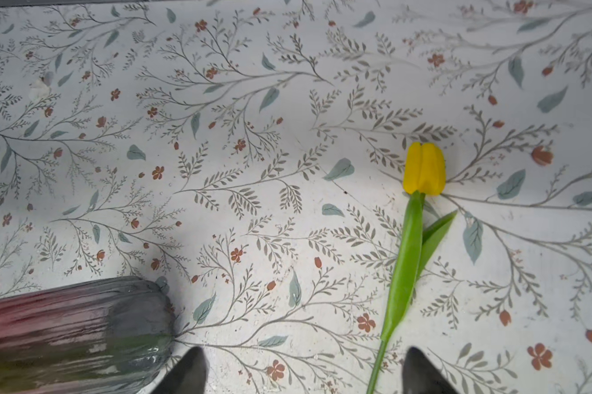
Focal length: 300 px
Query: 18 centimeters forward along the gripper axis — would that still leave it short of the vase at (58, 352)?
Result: nope
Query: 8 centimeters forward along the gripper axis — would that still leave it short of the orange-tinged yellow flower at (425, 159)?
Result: yep
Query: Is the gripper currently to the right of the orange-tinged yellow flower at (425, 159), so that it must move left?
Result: nope
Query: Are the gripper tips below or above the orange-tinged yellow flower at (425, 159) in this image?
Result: below
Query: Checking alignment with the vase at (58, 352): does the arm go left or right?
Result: left
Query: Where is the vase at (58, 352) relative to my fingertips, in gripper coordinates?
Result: left 16.8 centimeters / down 9.0 centimeters / forward 7.2 centimeters
